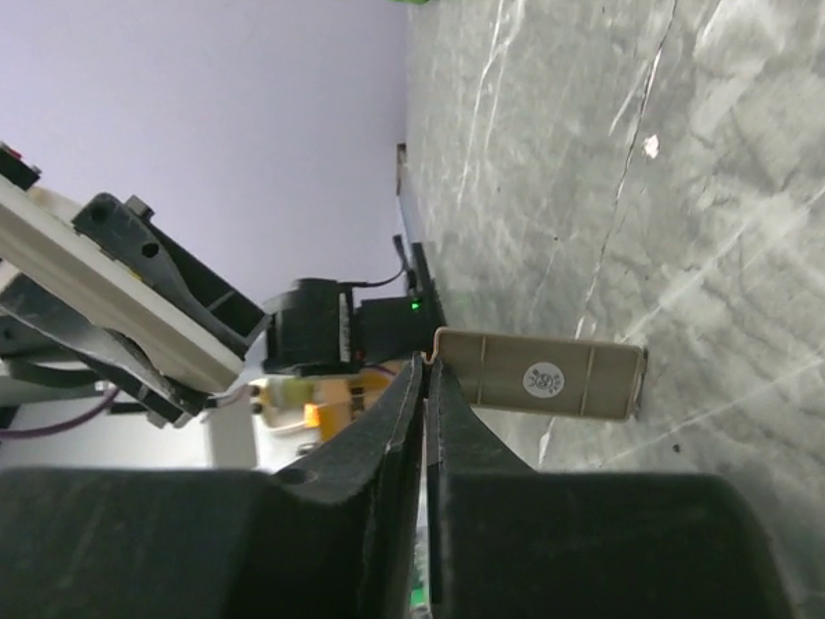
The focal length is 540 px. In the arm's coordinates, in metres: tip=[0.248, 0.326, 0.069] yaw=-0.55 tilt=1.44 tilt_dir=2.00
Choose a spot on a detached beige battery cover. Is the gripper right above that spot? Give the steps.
Detached beige battery cover: pixel (525, 374)
Spot straight below the gripper: (500, 369)
Offset right in the image ≈ 0.003 m
Offset up in the image ≈ -0.002 m
Image right, in the arm's axes = (cos(yaw), sin(yaw)) = (cos(-0.55), sin(-0.55)) = (0.853, -0.523)
Image up, in the arm's axes = (-sin(yaw), cos(yaw)) = (0.523, 0.853)
Move = offset right × image right + offset up × image up = 0.003 × (0.853, -0.523) + (-0.002) × (0.523, 0.853) = (0.002, -0.003) m
New position = tip + move = (0.248, 0.326) + (0.002, -0.003) = (0.250, 0.323) m
Distance to move = √(0.002² + (-0.003)²) = 0.004 m
Lined up (within 0.02 m)? 0.004 < 0.02, so yes
